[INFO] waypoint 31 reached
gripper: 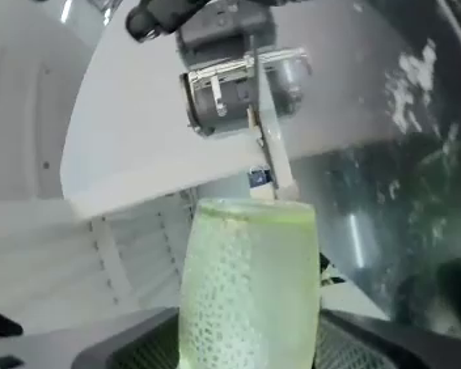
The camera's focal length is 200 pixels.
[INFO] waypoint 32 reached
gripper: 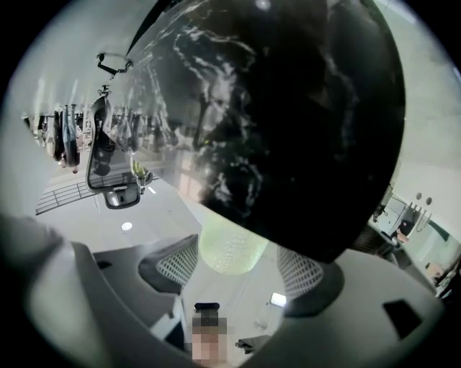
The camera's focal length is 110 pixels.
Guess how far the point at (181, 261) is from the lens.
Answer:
The scene depth at the point at (181, 261) is 2.3 in.
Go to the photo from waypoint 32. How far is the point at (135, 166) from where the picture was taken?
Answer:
The point at (135, 166) is at a depth of 9.9 in.
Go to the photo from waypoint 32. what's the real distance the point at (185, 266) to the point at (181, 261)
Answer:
Between the point at (185, 266) and the point at (181, 261), the distance is 0.4 in.
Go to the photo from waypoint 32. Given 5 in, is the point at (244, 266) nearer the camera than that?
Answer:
yes
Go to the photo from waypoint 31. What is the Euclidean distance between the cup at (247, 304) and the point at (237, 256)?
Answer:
The actual distance between the cup at (247, 304) and the point at (237, 256) is close to 0.7 in.
